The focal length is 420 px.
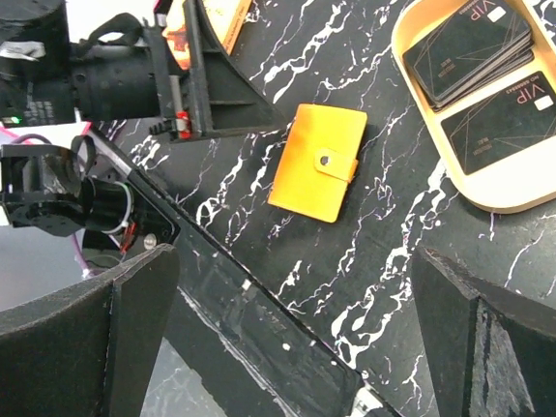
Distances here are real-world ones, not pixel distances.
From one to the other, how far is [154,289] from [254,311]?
306 millimetres

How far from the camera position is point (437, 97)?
1.081ft

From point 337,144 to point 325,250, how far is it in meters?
0.098

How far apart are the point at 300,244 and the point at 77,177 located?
24.9 cm

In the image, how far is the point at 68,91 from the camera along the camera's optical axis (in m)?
0.301

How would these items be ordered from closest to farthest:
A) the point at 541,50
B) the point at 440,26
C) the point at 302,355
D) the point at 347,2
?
the point at 541,50, the point at 440,26, the point at 302,355, the point at 347,2

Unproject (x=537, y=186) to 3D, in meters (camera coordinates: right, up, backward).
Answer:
(0.194, 0.017, -0.296)

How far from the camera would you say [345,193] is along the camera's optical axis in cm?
39.0

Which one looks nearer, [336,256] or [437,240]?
[437,240]

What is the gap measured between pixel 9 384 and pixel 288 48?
17.28 inches

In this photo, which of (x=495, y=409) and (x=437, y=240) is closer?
(x=495, y=409)

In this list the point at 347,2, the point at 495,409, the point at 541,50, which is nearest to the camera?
the point at 495,409

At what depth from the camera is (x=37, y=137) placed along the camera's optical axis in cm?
55.4

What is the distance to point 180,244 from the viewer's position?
0.499m

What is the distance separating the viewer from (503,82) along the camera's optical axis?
322mm

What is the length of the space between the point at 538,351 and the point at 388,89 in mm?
351

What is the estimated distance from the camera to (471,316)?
92 millimetres

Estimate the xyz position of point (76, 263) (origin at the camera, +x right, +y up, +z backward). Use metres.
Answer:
(-0.274, -0.075, -0.597)

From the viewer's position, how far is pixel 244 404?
0.410 metres

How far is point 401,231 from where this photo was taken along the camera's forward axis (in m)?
0.354

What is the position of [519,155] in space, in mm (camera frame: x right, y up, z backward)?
(187, 41, -307)

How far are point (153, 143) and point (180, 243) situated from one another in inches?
5.52
